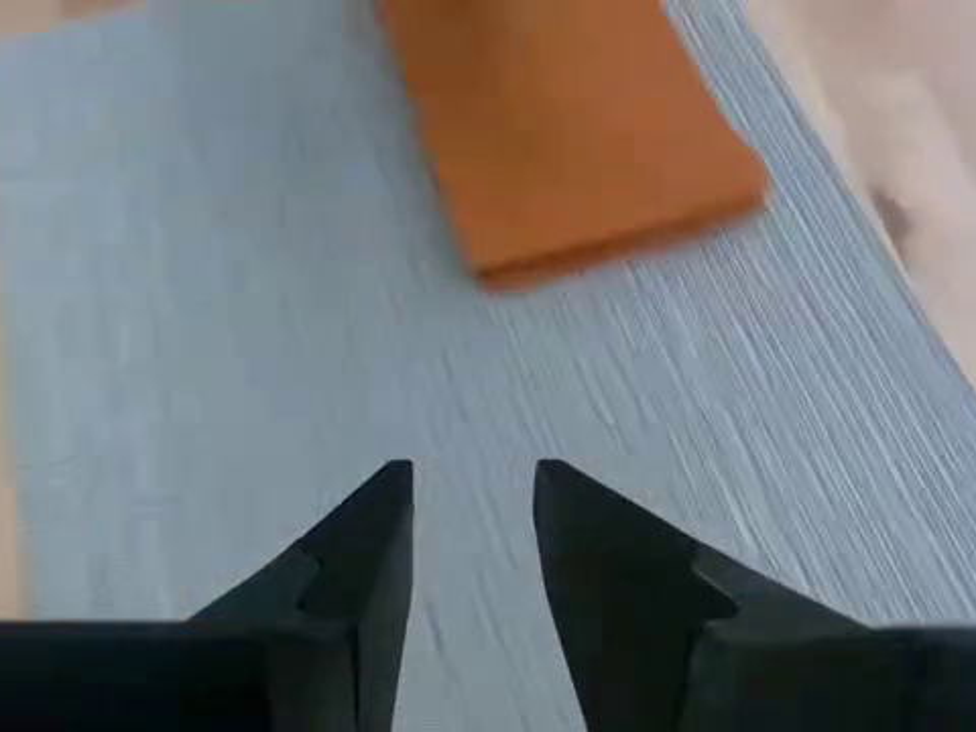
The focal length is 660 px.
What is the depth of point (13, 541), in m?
0.243
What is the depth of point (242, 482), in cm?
24.7
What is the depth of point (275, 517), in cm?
24.2
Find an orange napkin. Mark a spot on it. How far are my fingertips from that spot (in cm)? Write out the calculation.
Where the fingertips would meet: pixel (473, 481), depth ≈ 10.9 cm
Orange napkin: pixel (594, 161), depth ≈ 26.5 cm
Ahead = object depth − fingertip depth = 26.5 − 10.9 = 15.6 cm
Right of the fingertips ≈ 6.4 cm
Down from the fingertips ≈ -10.2 cm
Total distance = √(ahead² + right² + down²) = √(15.6² + 6.4² + (-10.2)²) = 19.7 cm
